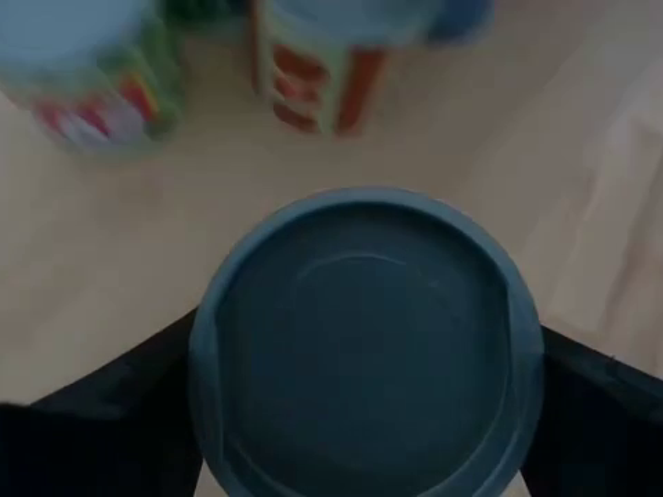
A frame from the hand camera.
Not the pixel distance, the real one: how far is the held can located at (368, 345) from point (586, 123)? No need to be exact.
My estimate is 15 inches.
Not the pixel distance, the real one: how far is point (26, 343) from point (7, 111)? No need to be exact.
My estimate is 7 inches.
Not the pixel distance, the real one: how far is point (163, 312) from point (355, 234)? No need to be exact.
My estimate is 10 inches.
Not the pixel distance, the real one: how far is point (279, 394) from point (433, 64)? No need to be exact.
My estimate is 14 inches.
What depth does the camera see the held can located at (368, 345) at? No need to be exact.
The camera is 3 inches from the held can located at (368, 345).
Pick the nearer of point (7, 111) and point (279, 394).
Point (279, 394), I think.
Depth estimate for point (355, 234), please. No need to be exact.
Depth: 3 inches.
